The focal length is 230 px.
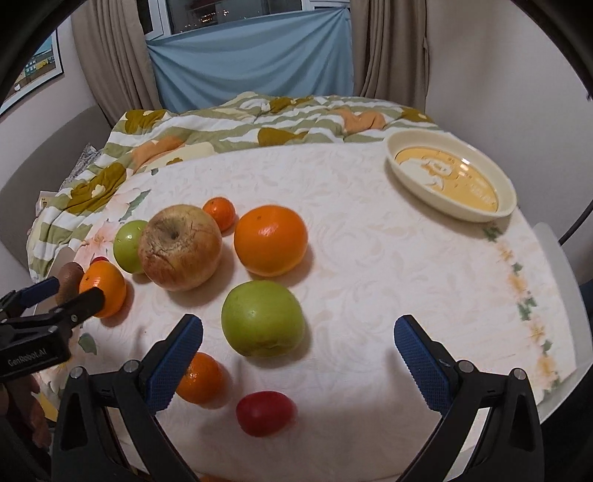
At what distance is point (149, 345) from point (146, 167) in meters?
0.779

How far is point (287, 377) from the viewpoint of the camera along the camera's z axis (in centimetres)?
13.8

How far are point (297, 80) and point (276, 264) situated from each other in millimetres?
1508

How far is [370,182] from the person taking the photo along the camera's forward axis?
0.255 metres

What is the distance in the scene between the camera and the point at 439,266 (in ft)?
0.585

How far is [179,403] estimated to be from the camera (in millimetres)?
124

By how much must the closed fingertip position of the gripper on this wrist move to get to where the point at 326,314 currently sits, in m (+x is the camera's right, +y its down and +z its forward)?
(0.021, 0.008, 0.035)

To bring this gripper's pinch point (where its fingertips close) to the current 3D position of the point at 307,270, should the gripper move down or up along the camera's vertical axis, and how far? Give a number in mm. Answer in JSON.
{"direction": "up", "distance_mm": 23}

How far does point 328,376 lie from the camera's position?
13.6 cm

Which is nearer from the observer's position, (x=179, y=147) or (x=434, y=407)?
(x=434, y=407)

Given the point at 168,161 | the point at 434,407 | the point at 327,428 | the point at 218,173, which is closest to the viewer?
the point at 434,407

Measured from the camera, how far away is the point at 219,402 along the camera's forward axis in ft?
0.416

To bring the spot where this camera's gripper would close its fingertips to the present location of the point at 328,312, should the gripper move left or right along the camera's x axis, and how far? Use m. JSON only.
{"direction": "right", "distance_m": 0.022}

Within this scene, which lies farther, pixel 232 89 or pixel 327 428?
pixel 232 89

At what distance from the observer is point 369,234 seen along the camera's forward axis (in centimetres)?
20.7

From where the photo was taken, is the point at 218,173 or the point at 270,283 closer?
the point at 270,283

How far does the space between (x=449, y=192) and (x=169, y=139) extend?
942 millimetres

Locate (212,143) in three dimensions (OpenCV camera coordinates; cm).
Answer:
(-29.1, -38.0, 67.8)

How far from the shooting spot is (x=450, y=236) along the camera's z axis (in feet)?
0.648

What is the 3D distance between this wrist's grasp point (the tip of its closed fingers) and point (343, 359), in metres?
0.049

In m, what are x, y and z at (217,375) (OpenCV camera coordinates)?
(-0.051, 0.078, 0.125)

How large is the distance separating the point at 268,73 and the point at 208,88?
410 mm

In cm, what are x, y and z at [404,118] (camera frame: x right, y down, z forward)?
(48.4, -61.1, 81.1)

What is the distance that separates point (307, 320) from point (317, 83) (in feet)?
5.089

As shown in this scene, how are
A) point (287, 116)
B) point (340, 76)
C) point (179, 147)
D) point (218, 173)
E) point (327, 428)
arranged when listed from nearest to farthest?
point (327, 428) < point (218, 173) < point (179, 147) < point (287, 116) < point (340, 76)

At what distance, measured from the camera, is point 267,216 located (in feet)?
0.534

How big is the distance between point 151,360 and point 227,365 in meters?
0.089
